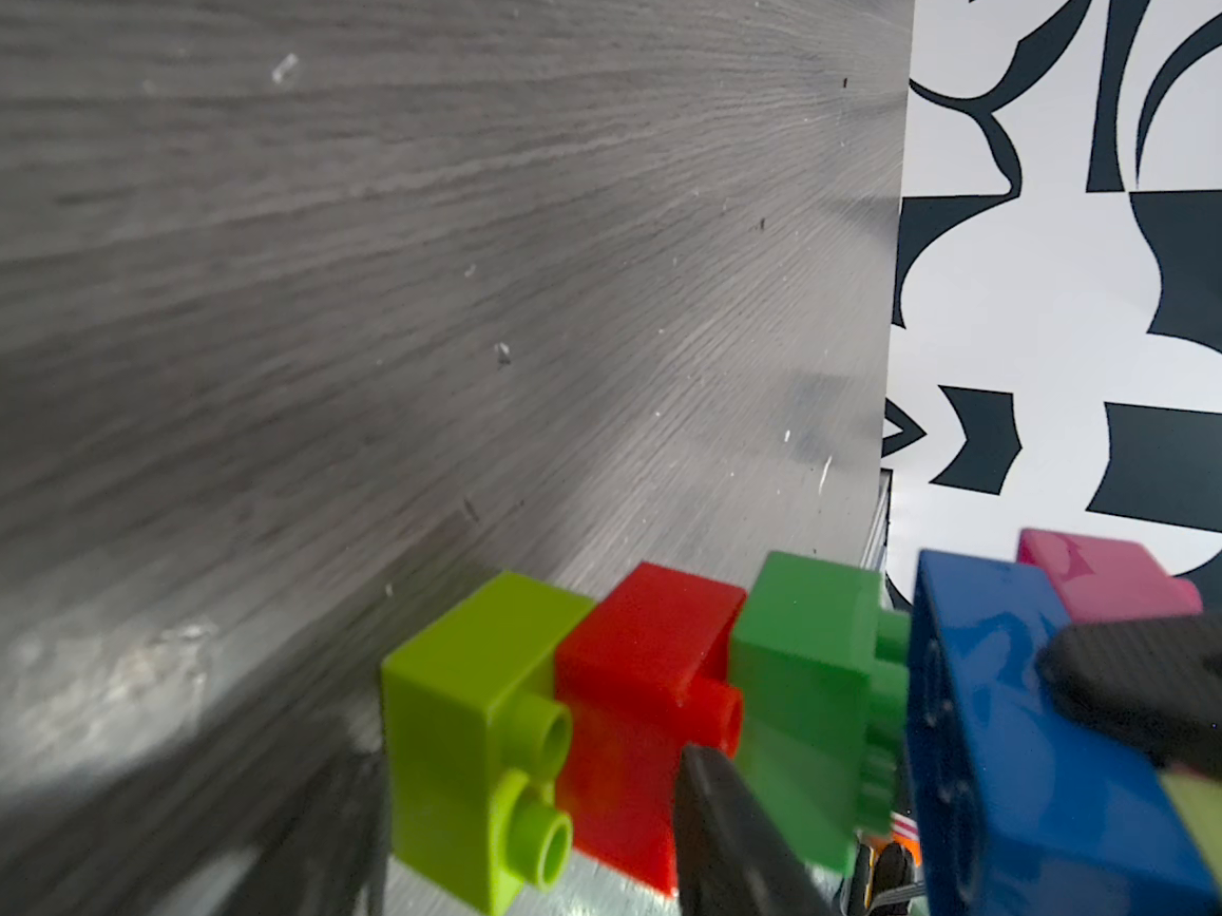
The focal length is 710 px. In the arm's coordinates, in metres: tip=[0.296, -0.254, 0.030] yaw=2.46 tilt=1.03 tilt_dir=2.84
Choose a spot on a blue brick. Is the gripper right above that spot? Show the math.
Blue brick: pixel (1071, 889)
Spot straight below the gripper: (516, 792)
Error right in the image ≈ 0.011 m
Error up in the image ≈ 0.007 m, after correcting for the viewing angle (in raw pixels, the point is below the landing spot)
Image right, in the arm's axes = (cos(yaw), sin(yaw)) = (cos(2.46), sin(2.46)) = (-0.777, 0.630)
Image up, in the arm's axes = (-sin(yaw), cos(yaw)) = (-0.630, -0.777)
Move = error right * image right + error up * image up = 0.011 * (-0.777, 0.630) + 0.007 * (-0.630, -0.777) = (-0.013, 0.001) m
Target = tip + move = (0.296, -0.254) + (-0.013, 0.001) = (0.283, -0.253) m
Length of the move = sqrt((-0.013)^2 + 0.001^2) = 0.013 m
Lined up (within 0.02 m)? 0.013 < 0.02, so yes
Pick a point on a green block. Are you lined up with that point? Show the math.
Green block: pixel (480, 730)
Spot straight below the gripper: (516, 792)
Error right in the image ≈ -0.007 m
Error up in the image ≈ 0.012 m
Image right, in the arm's axes = (cos(yaw), sin(yaw)) = (cos(2.46), sin(2.46)) = (-0.777, 0.630)
Image up, in the arm's axes = (-sin(yaw), cos(yaw)) = (-0.630, -0.777)
Move = error right * image right + error up * image up = -0.007 * (-0.777, 0.630) + 0.012 * (-0.630, -0.777) = (-0.002, -0.014) m
Target = tip + move = (0.296, -0.254) + (-0.002, -0.014) = (0.294, -0.268) m
Length of the move = sqrt((-0.002)^2 + (-0.014)^2) = 0.014 m
Lined up (within 0.02 m)? 0.014 < 0.02, so yes
